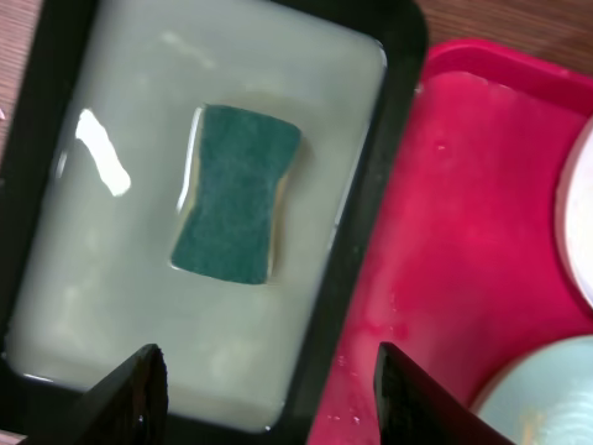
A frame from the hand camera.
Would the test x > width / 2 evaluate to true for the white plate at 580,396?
yes
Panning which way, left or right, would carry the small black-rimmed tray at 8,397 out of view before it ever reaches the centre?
right
